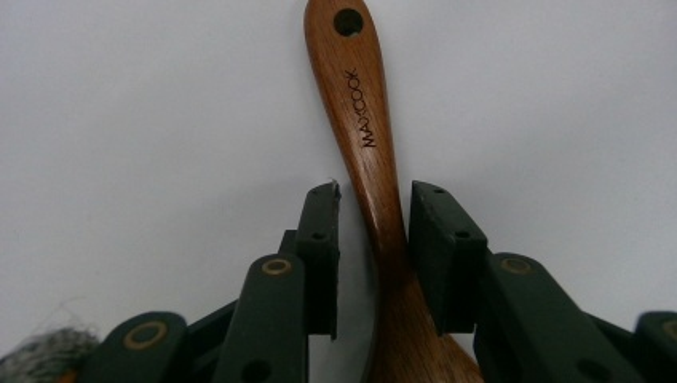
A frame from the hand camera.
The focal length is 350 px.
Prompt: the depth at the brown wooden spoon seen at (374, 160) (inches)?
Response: Seen from the camera, the brown wooden spoon seen at (374, 160) lies at a depth of 4.1 inches.

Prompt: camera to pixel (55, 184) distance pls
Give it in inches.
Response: The range from the camera to pixel (55, 184) is 4.5 inches.

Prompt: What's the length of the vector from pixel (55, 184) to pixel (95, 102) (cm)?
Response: The estimated distance from pixel (95, 102) to pixel (55, 184) is 3.0 centimeters.

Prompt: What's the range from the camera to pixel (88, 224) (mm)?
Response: Measured from the camera, pixel (88, 224) is 114 millimeters away.

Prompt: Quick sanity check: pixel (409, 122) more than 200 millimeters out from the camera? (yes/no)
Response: No

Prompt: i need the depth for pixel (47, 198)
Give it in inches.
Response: The z-distance from the camera to pixel (47, 198) is 4.5 inches.

